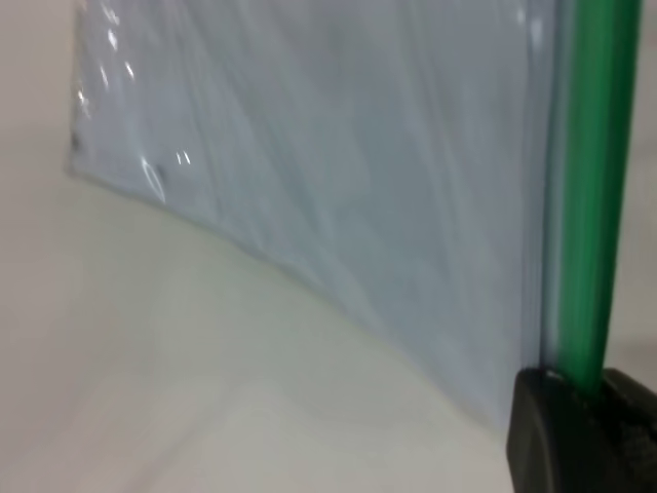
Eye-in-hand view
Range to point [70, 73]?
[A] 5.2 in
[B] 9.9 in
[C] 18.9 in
[B]

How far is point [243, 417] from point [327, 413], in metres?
0.029 m

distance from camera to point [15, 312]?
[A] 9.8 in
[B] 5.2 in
[A]

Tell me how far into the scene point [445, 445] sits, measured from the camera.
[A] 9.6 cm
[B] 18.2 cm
[B]

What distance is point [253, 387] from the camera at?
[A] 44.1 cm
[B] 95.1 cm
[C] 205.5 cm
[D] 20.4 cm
[D]

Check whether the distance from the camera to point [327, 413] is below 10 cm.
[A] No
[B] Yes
[A]

